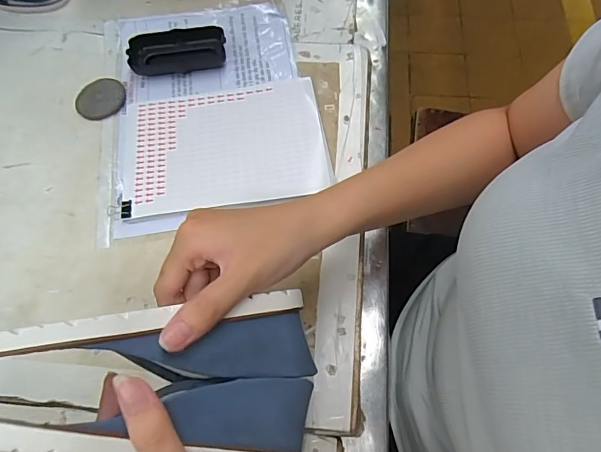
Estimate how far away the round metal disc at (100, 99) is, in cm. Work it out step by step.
Edges: (75, 99), (125, 99)
Physical span ≈ 5.9 cm
Span in pixels = 125 - 75 = 50 px
Focal length ≈ 430 px
Distance from the camera = focal length × physical span / span in pixels = 430 × 5.9 / 50 = 50.7 cm
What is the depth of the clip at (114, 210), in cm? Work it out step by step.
Edges: (106, 210), (131, 210)
Physical span ≈ 2.6 cm
Span in pixels = 131 - 106 = 25 px
Distance from the camera = focal length × physical span / span in pixels = 430 × 2.6 / 25 = 44.7 cm
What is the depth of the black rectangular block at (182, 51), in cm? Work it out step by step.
Edges: (126, 52), (225, 43)
Physical span ≈ 12.0 cm
Span in pixels = √((225 - 126)² + (52 - 43)²) = 99 px
Distance from the camera = focal length × physical span / span in pixels = 430 × 12.0 / 99 = 52.1 cm
